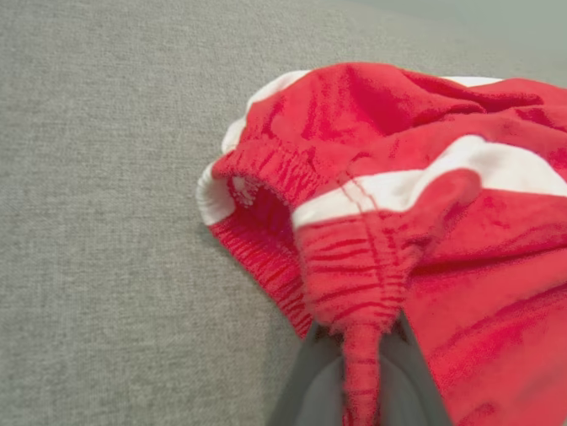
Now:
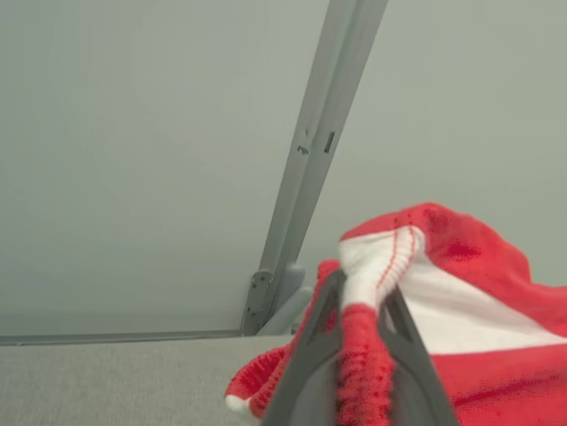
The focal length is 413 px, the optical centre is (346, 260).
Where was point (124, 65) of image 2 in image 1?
out of view
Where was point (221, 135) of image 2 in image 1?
out of view
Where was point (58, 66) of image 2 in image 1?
out of view
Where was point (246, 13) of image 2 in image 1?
out of view
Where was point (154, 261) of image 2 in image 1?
out of view
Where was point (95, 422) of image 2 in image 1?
out of view
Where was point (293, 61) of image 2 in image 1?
out of view
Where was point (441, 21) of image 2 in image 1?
out of view
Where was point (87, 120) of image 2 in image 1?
out of view
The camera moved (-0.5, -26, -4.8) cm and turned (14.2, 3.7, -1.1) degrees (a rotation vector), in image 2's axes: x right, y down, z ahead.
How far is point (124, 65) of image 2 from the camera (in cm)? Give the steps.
Same point in image 1: out of view, so can't triangulate
Depth ≈ 45.0 cm
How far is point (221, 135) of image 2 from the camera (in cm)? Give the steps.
Same point in image 1: out of view, so can't triangulate
Depth ≈ 53.6 cm
